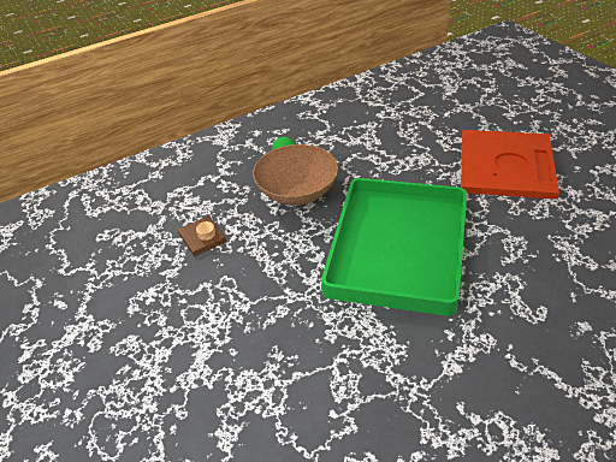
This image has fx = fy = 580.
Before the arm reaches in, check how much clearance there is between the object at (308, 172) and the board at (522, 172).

8.0 inches

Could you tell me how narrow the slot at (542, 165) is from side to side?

0.8 inches

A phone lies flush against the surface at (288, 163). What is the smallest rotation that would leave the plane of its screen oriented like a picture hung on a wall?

39 deg

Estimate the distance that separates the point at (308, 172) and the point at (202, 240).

8.8 inches

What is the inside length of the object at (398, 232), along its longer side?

9.0 inches

